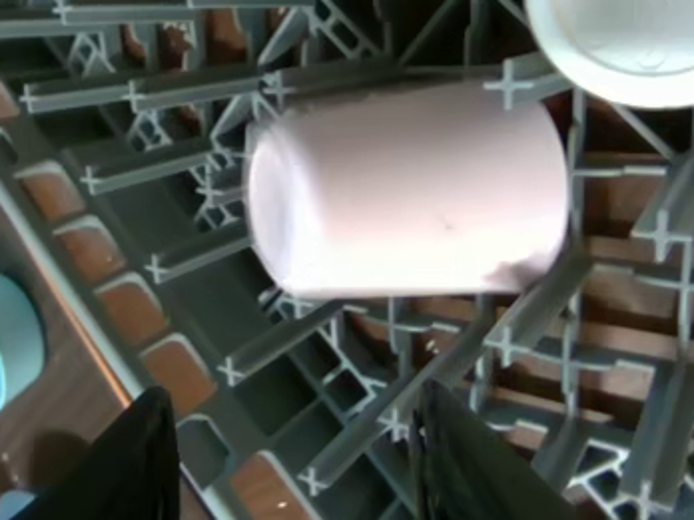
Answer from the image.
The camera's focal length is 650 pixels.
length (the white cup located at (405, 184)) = 10.0 centimeters
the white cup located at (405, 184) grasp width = 6.3 centimeters
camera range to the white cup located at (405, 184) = 18.8 centimeters
